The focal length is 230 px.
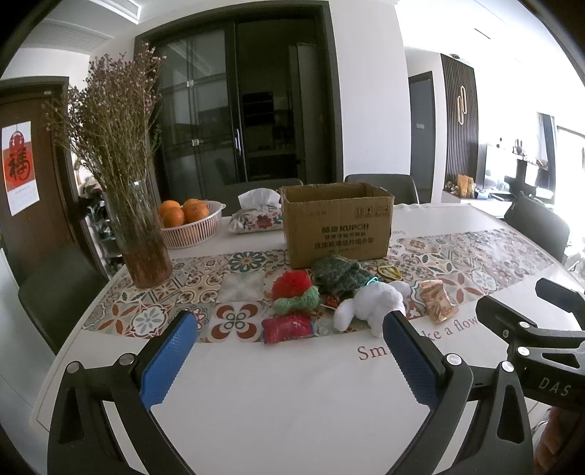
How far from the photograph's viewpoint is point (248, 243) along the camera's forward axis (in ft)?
2.094

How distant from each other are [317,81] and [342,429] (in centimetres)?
202.1

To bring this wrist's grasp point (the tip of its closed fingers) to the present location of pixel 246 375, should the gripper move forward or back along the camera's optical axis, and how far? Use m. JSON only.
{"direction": "forward", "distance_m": 0.146}

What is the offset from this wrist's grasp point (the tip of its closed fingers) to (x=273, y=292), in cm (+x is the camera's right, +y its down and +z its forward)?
(-2.7, 3.7, 23.4)

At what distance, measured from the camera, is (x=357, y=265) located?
15.76 inches

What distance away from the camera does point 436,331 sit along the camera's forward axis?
300mm

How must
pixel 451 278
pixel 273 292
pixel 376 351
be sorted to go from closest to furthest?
pixel 376 351 < pixel 273 292 < pixel 451 278

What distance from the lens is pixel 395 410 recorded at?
20.5 cm

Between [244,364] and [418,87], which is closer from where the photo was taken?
[244,364]

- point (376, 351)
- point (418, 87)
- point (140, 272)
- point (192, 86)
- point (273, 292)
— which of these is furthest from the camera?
point (418, 87)

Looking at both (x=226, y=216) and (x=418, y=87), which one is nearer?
(x=226, y=216)

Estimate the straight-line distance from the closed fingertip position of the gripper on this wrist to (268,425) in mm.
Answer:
198

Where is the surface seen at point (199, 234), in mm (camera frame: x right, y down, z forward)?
(-275, -44, 646)

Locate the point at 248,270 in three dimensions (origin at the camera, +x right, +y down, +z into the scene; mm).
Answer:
(-95, 50, 513)

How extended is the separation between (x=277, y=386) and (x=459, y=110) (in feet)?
11.040

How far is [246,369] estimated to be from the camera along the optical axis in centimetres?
28.5

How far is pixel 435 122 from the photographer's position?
227.6 cm

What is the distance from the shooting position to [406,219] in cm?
72.2

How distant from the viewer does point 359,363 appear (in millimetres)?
279

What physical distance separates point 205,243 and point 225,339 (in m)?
0.390

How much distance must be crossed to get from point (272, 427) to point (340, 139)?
1.678 metres

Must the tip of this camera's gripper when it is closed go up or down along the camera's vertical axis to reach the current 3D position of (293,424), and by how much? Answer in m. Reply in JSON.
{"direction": "down", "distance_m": 0.177}

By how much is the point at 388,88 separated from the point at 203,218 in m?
1.667

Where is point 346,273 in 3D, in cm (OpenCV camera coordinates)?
(10.2, 4.5, 39.3)

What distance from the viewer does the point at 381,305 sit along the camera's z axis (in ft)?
1.018

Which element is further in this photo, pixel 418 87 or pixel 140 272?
pixel 418 87

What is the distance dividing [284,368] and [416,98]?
152.94 inches
